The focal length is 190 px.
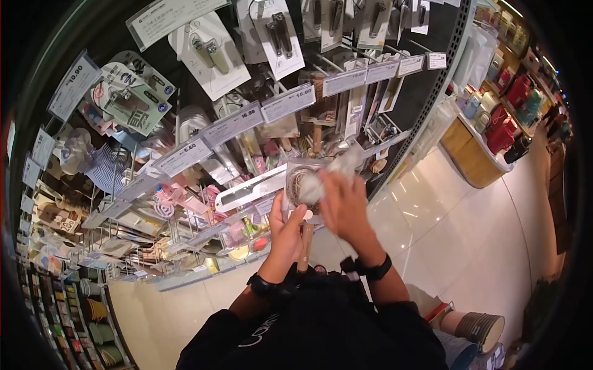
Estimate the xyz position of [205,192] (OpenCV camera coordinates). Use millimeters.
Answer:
(-306, 31, 663)

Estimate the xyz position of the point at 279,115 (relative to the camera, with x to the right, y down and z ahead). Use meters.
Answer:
(-0.014, -0.110, 0.292)

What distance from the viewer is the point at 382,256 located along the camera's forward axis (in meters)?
0.32

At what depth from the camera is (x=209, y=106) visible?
16.20 inches

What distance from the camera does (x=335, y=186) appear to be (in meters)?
0.31

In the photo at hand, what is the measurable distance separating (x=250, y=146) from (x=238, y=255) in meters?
0.98

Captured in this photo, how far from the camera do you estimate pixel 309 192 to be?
320mm

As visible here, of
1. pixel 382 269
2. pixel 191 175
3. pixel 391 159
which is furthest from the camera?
pixel 391 159

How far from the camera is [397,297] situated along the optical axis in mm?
294

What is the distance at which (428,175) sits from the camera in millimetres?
2238

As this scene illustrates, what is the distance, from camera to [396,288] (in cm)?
30.0

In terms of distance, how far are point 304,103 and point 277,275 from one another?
312mm

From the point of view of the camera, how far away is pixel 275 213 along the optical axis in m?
0.36

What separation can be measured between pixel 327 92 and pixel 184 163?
0.26 m

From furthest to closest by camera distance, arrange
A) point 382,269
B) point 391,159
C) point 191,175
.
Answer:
point 391,159
point 191,175
point 382,269

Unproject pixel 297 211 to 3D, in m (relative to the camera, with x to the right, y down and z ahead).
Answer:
(0.017, 0.049, 0.331)

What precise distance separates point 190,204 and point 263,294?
311 millimetres

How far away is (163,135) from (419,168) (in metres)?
2.90

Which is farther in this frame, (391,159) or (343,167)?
(391,159)

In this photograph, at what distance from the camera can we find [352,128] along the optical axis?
521 millimetres

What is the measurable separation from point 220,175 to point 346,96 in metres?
0.41

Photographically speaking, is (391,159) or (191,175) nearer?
(191,175)

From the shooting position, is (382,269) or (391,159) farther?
(391,159)
